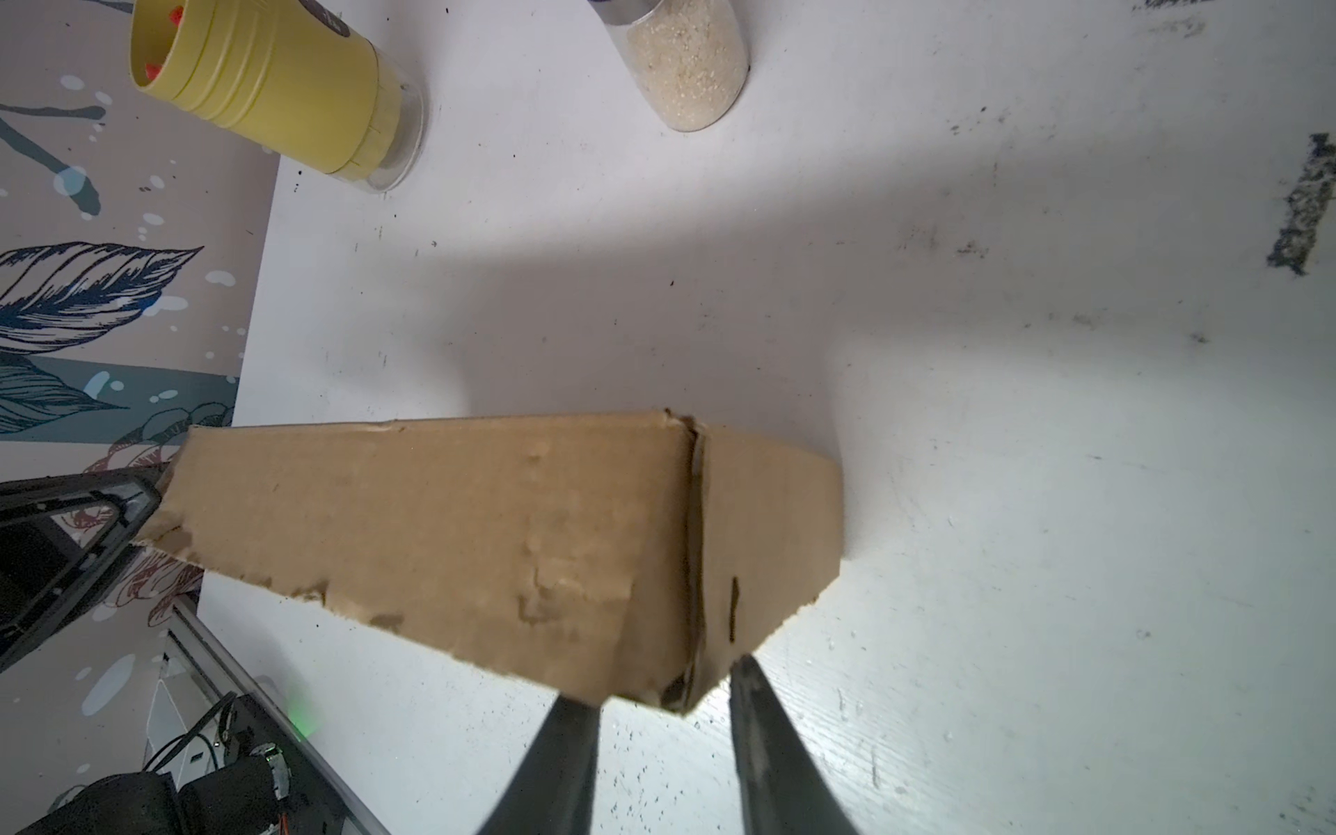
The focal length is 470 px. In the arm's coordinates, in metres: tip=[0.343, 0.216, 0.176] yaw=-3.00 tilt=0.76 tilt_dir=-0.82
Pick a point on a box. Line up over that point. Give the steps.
Box: pixel (470, 527)
Spot straight below the gripper: (815, 557)
Offset right in the image ≈ -0.040 m
Offset up in the image ≈ 0.028 m
Image right, in the arm's axes = (cos(yaw), sin(yaw)) = (cos(-3.00), sin(-3.00)) = (-0.990, -0.141)
Image up, in the arm's axes = (-sin(yaw), cos(yaw)) = (0.141, -0.990)
Move = offset right × image right + offset up × image up = -0.040 × (-0.990, -0.141) + 0.028 × (0.141, -0.990) = (0.044, -0.022) m
New position = tip + move = (0.343, 0.216) + (0.044, -0.022) = (0.387, 0.194) m
Distance to move = √(0.044² + (-0.022)²) = 0.049 m
Lined up before the move (within 0.02 m)? 0.049 ≥ 0.02, so no
